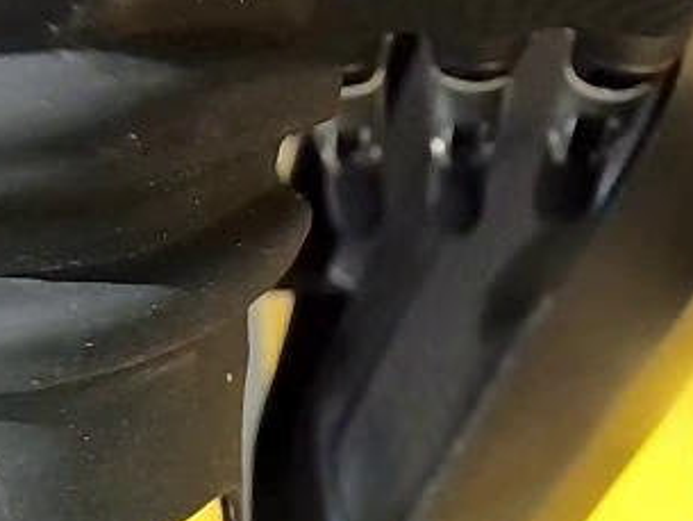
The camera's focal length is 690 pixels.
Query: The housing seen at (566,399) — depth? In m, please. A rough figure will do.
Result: 0.13 metres
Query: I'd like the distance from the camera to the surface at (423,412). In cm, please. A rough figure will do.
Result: 15 centimetres
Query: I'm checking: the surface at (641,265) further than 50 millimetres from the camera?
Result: Yes
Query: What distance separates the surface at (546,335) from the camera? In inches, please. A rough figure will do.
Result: 5 inches
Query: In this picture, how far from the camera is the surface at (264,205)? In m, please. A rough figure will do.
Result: 0.07 metres
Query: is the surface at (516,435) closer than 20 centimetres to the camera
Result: Yes
